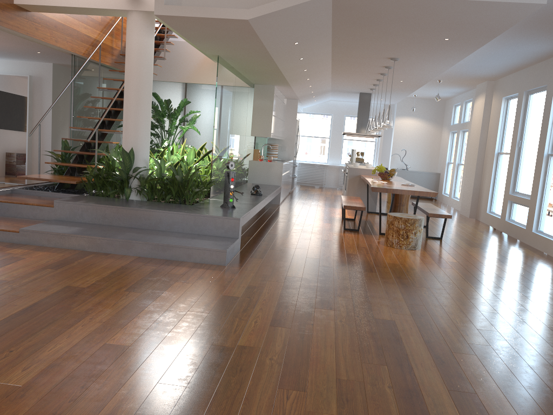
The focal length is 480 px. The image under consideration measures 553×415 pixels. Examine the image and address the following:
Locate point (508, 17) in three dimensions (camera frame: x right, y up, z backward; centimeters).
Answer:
(219, 178, -450)

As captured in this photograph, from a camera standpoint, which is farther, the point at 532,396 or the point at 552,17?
the point at 552,17

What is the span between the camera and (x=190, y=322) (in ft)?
10.1

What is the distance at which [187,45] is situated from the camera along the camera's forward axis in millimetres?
9781

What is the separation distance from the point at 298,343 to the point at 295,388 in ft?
1.80

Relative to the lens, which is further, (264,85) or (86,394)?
(264,85)

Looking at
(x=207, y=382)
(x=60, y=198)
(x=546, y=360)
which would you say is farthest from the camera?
(x=60, y=198)

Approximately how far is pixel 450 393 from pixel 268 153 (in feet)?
29.3

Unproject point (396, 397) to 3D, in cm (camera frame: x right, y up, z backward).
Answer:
(59, -93, -235)

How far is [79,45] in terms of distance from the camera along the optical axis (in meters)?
7.21

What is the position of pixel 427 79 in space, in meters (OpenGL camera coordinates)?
(2.71, 2.29, -8.59)

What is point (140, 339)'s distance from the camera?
278cm

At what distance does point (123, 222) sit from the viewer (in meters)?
5.23

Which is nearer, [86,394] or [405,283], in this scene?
[86,394]

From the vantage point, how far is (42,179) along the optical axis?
19.3ft

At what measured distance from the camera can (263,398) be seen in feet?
7.37

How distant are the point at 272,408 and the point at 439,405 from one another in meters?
0.81

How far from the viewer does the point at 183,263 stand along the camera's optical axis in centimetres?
451

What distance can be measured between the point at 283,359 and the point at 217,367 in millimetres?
381

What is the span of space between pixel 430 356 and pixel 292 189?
30.8 ft

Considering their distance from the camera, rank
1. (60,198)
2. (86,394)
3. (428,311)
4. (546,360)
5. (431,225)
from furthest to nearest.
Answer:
1. (431,225)
2. (60,198)
3. (428,311)
4. (546,360)
5. (86,394)

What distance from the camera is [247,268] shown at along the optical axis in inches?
177

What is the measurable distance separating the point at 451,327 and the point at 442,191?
9.81m
